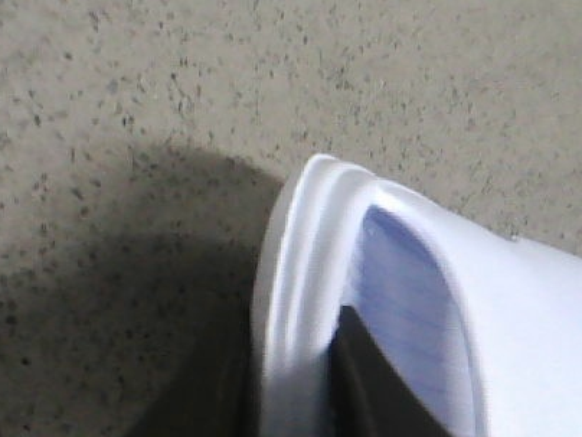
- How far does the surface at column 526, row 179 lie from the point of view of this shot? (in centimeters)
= 35
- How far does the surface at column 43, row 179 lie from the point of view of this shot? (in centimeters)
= 16
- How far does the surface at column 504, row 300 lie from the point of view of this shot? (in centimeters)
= 15
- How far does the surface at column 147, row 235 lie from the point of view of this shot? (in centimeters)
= 18
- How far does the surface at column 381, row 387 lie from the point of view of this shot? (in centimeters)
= 9
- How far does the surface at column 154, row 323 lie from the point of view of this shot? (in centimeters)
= 18
